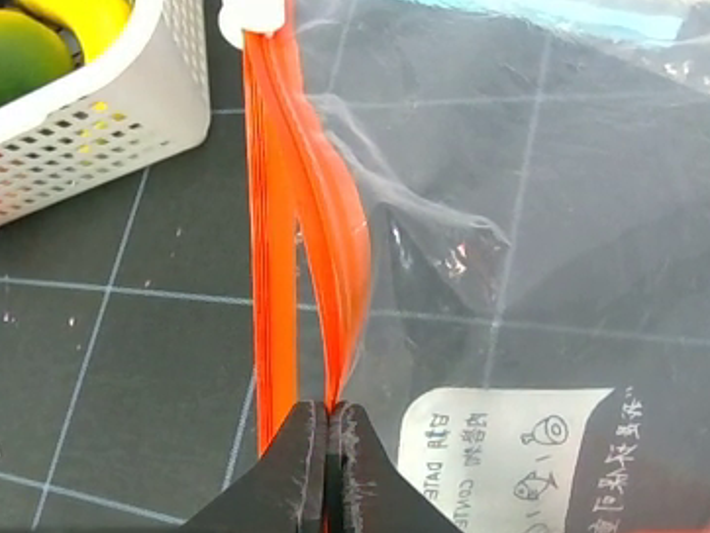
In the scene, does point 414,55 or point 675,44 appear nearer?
point 675,44

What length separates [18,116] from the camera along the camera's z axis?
1.069 ft

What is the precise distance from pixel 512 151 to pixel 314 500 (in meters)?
0.273

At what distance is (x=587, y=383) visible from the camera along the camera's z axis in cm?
29.5

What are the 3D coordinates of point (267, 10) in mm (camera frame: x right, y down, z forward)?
(-19, -54, 167)

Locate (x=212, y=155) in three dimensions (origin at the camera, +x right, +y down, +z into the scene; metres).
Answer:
(-0.076, -0.059, 0.418)

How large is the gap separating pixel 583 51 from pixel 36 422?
1.067 ft

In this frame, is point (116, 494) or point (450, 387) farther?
point (116, 494)

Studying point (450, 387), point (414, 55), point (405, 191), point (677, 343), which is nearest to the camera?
point (677, 343)

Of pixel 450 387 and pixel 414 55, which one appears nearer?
pixel 450 387

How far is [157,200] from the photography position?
1.383ft

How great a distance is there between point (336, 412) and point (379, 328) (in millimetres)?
202

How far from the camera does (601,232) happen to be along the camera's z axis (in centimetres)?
31.7

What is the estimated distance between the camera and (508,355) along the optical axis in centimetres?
31.1

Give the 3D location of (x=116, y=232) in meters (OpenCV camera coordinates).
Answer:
(-0.131, -0.018, 0.424)

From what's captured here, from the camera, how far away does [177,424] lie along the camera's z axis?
36.0 cm

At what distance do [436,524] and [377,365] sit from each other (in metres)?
0.244

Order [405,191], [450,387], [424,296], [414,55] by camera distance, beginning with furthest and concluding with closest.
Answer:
[414,55] > [405,191] > [424,296] > [450,387]

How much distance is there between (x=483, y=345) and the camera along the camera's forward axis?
31.7cm

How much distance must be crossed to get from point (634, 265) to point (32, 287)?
321 mm

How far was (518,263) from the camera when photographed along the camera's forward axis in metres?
0.326

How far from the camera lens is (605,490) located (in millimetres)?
277

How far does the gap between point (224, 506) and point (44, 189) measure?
0.372m
